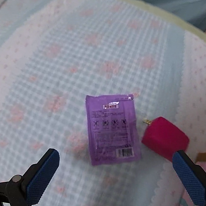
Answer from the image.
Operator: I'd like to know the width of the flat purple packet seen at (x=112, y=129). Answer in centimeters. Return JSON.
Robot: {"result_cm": 10.1}
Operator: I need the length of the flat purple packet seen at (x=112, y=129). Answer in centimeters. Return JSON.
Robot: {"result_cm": 14.4}
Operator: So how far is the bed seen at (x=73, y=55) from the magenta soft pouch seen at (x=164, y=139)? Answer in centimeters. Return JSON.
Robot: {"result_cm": 28.9}
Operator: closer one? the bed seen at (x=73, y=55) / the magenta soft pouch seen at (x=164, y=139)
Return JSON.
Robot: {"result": "magenta soft pouch"}
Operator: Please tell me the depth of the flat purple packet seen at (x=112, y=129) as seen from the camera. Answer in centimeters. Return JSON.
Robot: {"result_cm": 27.0}
